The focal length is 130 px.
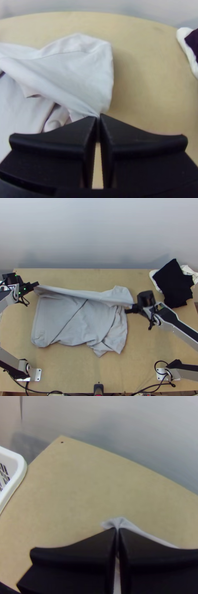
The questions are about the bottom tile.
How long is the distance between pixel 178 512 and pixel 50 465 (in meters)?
0.295

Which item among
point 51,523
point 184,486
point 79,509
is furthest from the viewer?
point 184,486

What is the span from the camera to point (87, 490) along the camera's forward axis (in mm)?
231

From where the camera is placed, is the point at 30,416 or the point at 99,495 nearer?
the point at 99,495

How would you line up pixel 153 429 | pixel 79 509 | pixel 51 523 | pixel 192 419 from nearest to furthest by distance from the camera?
pixel 51 523 < pixel 79 509 < pixel 192 419 < pixel 153 429

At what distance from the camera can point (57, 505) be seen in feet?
0.677

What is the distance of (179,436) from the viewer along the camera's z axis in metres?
0.290

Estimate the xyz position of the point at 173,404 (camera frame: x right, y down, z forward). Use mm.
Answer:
(188, -247, 228)

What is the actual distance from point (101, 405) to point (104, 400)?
0.020m

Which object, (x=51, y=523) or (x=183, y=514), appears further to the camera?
(x=183, y=514)

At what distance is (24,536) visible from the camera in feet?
0.551

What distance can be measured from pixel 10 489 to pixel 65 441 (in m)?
0.182

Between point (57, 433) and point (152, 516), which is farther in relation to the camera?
point (57, 433)

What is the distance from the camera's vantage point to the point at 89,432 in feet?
1.350

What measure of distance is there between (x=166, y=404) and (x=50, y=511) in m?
0.375

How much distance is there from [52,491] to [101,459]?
12.8cm

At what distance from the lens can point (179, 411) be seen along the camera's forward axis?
23.6cm

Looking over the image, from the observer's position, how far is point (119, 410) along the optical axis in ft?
1.024

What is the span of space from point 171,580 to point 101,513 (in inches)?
7.04

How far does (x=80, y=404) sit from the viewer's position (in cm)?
33.6

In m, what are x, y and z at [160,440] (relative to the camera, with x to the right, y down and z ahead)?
(0.185, -0.172, 0.331)

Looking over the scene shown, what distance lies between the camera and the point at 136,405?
0.279 metres

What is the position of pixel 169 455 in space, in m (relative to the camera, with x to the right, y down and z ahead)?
(0.228, -0.133, 0.352)
